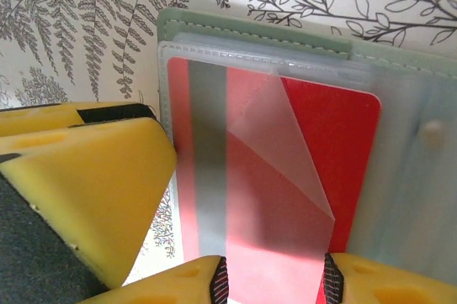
Which half of the photo, right or left, would you crop off to get rid of the part of the card holder at <446, 202>?
Right.
Suppose a sheet of paper hides the photo's left half. Would most of the card holder at <446, 202> be hidden?
No.
